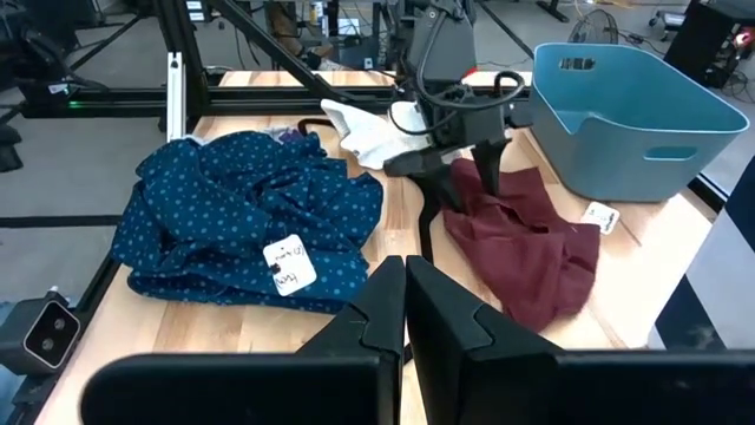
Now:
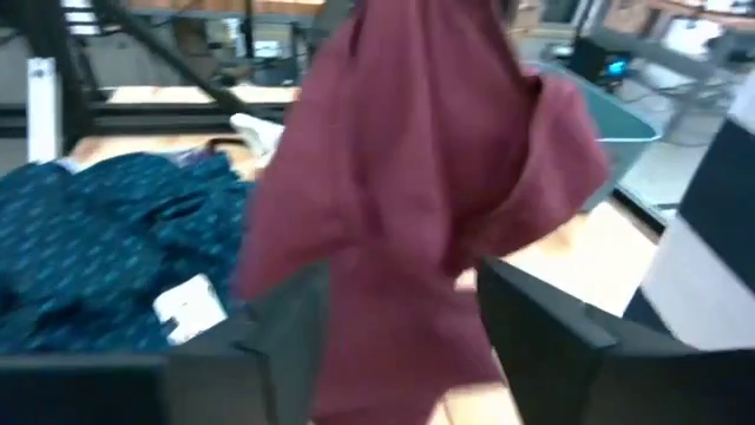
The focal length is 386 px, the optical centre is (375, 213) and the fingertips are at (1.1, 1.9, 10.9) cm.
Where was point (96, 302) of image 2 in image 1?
[224, 246]
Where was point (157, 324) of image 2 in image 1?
[265, 267]
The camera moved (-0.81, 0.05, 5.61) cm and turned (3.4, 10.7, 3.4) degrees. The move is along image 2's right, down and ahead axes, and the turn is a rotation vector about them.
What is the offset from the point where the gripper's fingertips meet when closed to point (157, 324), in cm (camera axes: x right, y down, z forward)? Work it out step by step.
In image 1: (265, 267)
Lens distortion: small, but the parallax is too slight for a reliable depth
Depth ≈ 26.7 cm
Right of the camera ≈ -15.3 cm
Down from the camera ≈ 7.7 cm
From the fingertips = (right, down, depth) - fingertips = (-15.3, 7.7, 26.7) - (1.1, 1.9, 10.9) = (-16.4, 5.8, 15.8) cm
If I closed now, would that point be between the fingertips? no
